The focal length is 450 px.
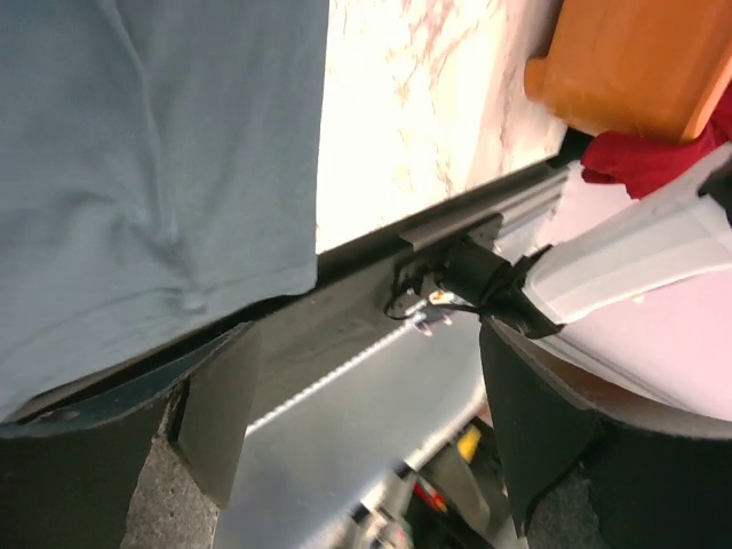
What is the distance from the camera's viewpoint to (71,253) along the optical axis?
0.219 m

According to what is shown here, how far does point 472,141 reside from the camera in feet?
1.461

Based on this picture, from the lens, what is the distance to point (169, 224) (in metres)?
0.250

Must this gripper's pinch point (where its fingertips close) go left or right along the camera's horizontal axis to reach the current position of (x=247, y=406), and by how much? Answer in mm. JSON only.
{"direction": "left", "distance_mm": 36}

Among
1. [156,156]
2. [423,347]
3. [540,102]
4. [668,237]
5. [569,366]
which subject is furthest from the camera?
[423,347]

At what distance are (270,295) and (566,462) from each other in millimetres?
273

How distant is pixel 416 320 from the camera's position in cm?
54.8

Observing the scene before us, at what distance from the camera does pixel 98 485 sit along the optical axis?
6.3 cm

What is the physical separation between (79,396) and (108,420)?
0.239 metres

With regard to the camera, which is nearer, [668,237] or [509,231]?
[668,237]

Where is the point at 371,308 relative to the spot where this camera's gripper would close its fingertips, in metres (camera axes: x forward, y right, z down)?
(0.307, 0.000, 0.014)

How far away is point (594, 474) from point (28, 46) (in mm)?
229

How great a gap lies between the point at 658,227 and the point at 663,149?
13.5 cm

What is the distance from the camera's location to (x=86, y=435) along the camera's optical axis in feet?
0.199

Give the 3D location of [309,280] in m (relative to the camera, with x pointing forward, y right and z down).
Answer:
(0.347, -0.049, 0.003)

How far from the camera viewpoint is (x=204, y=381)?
101 millimetres

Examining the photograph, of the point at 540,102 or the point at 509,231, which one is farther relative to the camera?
the point at 509,231

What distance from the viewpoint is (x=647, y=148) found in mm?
378

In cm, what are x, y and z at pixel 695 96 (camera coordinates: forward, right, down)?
(34.6, 25.2, -14.0)

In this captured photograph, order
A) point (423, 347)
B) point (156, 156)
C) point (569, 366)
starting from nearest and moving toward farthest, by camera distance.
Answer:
point (569, 366) → point (156, 156) → point (423, 347)

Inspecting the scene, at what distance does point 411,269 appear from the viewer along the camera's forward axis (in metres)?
0.464

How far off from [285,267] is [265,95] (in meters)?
0.126

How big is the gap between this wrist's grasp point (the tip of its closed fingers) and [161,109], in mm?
157

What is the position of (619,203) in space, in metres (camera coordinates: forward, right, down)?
(0.667, 0.370, -0.110)

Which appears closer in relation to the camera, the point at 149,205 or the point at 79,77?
the point at 79,77

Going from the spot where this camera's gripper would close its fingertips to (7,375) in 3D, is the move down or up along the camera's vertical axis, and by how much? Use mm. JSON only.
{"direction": "down", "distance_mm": 32}

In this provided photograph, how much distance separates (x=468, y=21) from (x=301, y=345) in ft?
0.986
